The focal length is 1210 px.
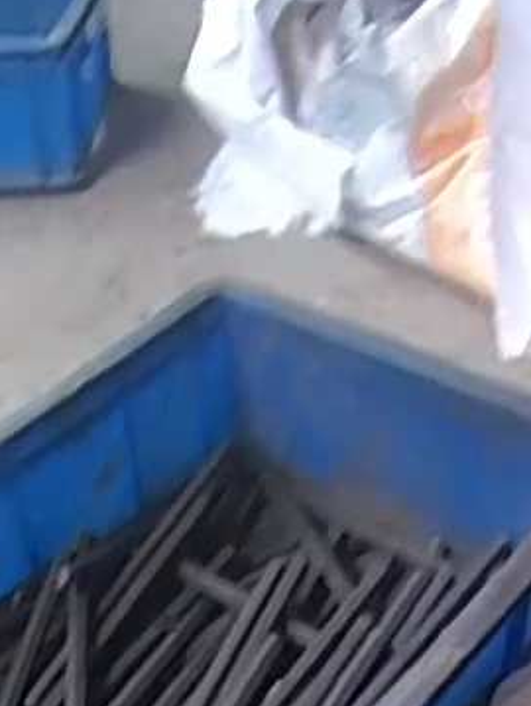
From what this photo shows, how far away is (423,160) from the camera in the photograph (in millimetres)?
1051

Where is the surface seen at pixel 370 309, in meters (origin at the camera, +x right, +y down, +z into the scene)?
(0.090, -0.036, 1.056)

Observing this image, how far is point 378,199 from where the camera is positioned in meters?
1.043

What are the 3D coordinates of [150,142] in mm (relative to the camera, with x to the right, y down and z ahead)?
(-127, -230, 1359)

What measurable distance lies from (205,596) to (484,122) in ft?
1.800

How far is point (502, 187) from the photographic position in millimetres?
955

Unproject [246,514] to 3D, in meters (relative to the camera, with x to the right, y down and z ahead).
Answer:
(-0.012, 0.105, 0.785)

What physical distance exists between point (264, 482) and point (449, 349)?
0.287 meters

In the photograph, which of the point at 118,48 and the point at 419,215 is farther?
the point at 118,48

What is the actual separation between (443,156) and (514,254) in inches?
6.93

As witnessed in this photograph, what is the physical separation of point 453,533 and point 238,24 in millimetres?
711

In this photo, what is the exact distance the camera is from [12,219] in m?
1.116

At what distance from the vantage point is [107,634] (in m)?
0.667

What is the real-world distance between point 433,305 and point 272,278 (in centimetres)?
14.0

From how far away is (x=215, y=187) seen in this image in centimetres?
115.2

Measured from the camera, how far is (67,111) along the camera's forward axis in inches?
47.68

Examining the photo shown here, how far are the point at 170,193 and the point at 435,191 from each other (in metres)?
0.285

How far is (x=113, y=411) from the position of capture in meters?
0.731

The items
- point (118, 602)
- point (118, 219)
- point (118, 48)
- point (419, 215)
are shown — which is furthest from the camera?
point (118, 48)

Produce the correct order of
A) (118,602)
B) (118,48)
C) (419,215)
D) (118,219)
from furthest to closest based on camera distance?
(118,48)
(118,219)
(419,215)
(118,602)

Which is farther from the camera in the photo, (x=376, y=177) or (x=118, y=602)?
(x=376, y=177)

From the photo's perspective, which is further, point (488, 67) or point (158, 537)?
point (488, 67)

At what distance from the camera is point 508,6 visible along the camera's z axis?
3.534ft
